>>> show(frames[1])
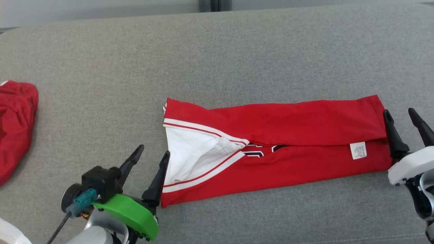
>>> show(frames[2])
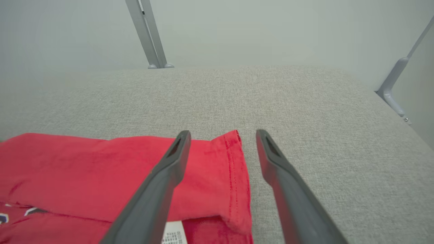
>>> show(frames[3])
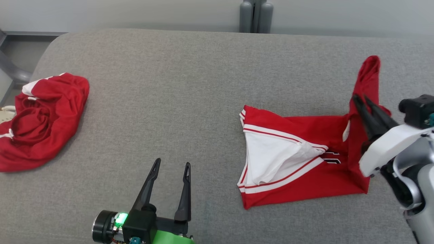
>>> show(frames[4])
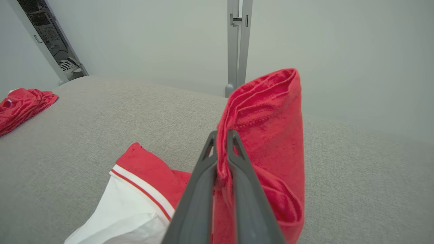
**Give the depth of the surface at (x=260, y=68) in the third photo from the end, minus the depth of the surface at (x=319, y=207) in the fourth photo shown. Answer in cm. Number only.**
12.4

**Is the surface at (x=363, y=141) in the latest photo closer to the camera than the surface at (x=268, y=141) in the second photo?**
no

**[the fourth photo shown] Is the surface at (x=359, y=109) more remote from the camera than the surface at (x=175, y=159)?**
yes

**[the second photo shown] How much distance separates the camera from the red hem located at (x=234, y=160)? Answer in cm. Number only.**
17.7

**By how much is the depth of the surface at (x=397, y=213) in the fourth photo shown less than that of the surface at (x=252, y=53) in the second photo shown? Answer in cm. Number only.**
42.3

